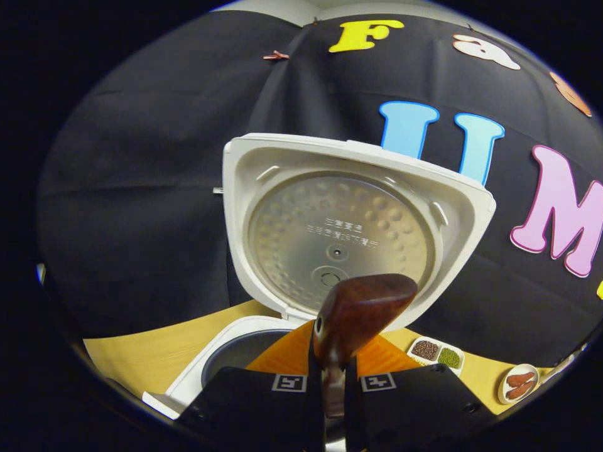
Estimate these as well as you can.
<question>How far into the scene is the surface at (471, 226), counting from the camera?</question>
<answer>111 mm</answer>
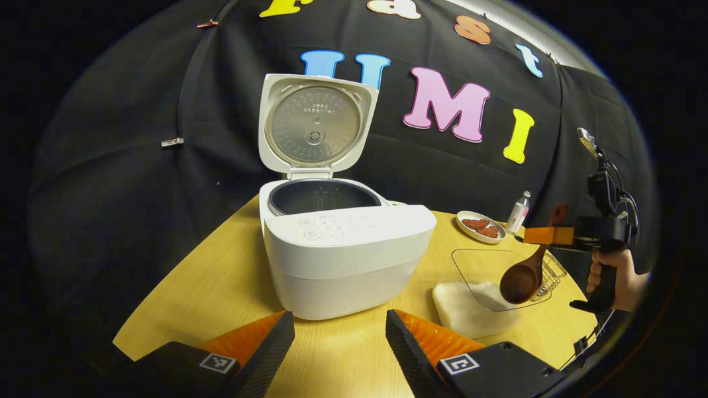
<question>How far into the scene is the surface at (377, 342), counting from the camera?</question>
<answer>251 mm</answer>
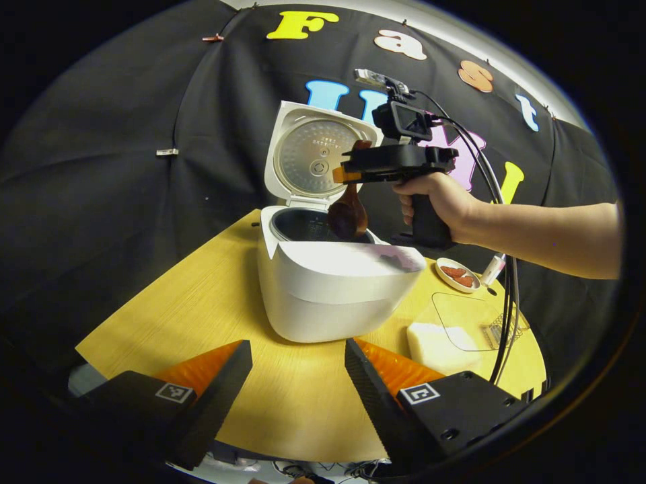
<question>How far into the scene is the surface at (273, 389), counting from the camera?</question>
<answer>232 mm</answer>
